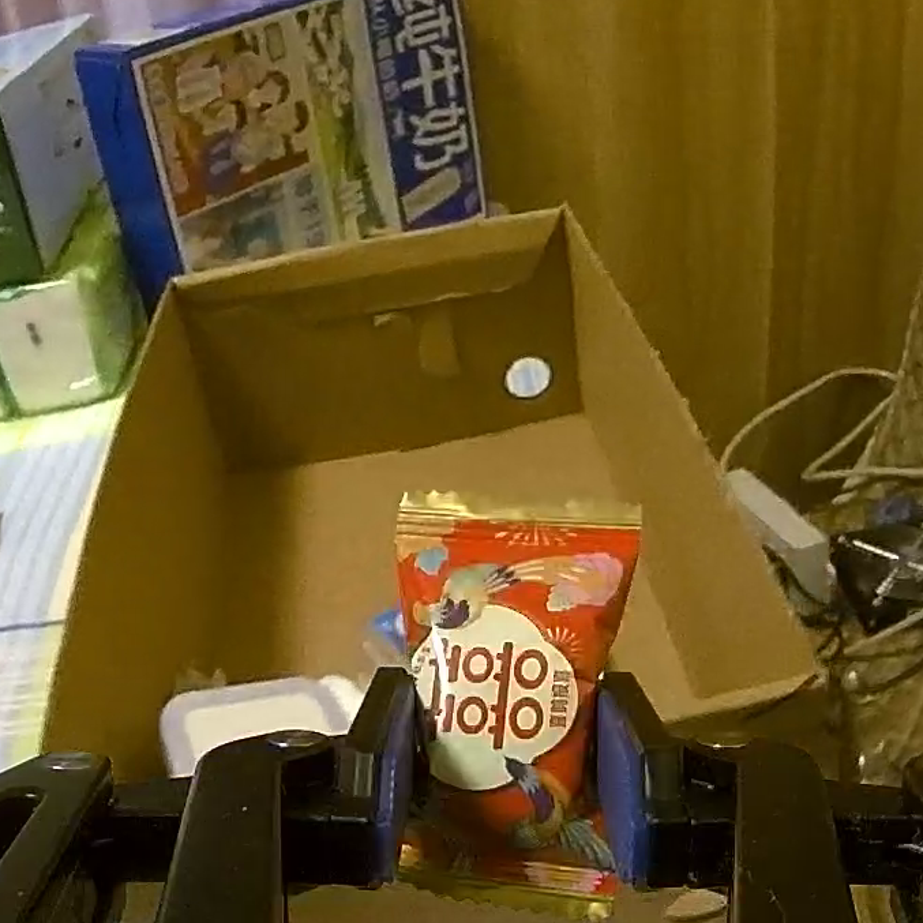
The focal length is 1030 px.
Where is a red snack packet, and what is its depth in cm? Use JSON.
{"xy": [509, 593], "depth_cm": 14.4}
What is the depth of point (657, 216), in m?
0.910
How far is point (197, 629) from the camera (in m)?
0.431
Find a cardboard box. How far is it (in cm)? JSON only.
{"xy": [267, 126], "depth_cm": 65.2}
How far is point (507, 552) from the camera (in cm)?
14.9
